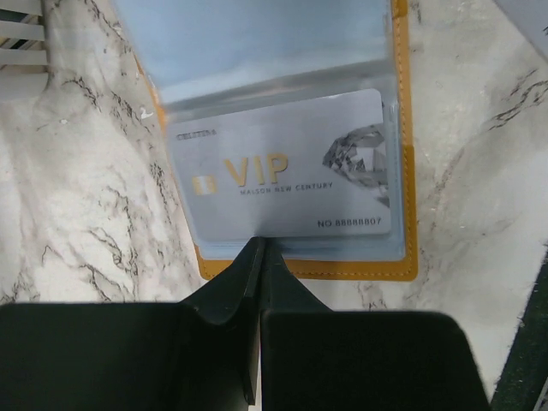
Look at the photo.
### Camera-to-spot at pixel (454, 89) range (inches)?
4.7 in.

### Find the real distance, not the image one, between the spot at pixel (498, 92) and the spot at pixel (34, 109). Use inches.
8.0 in.

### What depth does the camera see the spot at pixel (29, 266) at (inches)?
8.1 in.

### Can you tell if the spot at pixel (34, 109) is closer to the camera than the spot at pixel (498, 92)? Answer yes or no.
No.

